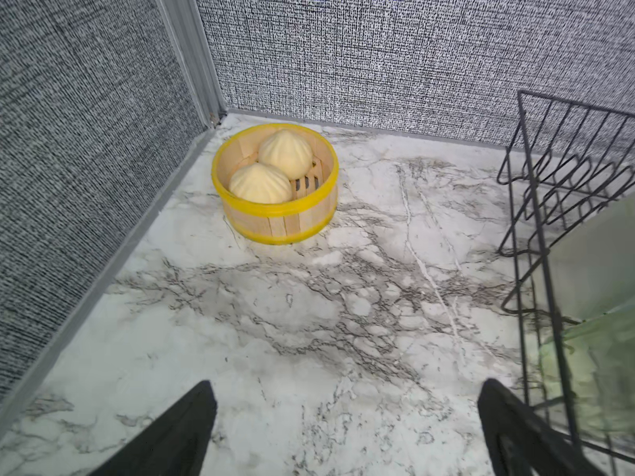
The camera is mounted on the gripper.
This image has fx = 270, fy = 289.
Measured in 3D, the distance from the surface at x=417, y=317 to the surface at x=287, y=450 is 178 mm.
The surface at x=61, y=313 sits 361 mm from the camera.
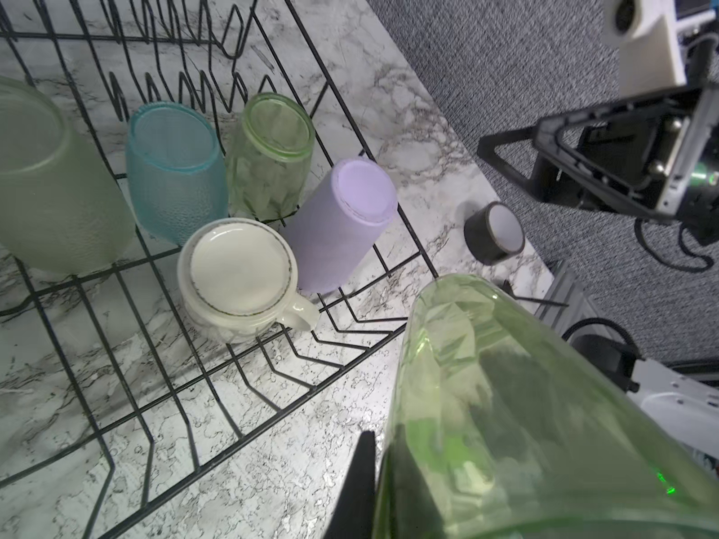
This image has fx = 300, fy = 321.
Measured in 3D, the distance from the surface at x=361, y=255 to the surface at x=339, y=273 is 33 mm.
The surface at x=230, y=235 sits 233 mm from the camera.
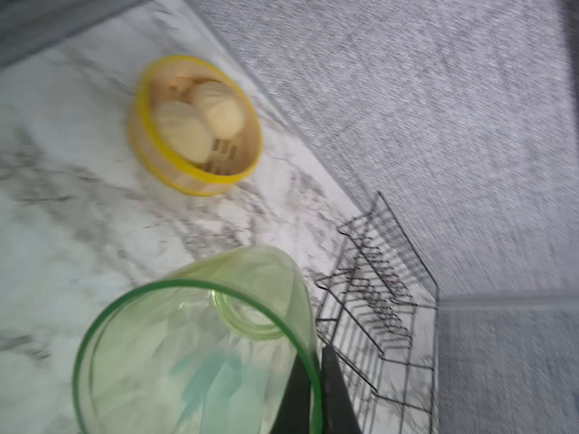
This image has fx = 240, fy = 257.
Measured in 3D, the distance from the surface at x=82, y=173 to the surface at x=491, y=401 is 1078 mm.
The surface at x=57, y=137 sits 284 mm from the camera.
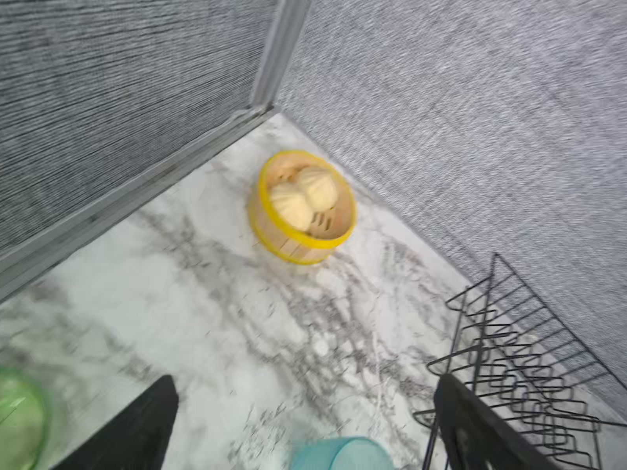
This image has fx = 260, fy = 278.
Measured in 3D, the distance from the surface at x=569, y=239 to the surface at x=539, y=95 is 273 mm.
The surface at x=539, y=95 sits 432 mm from the camera.
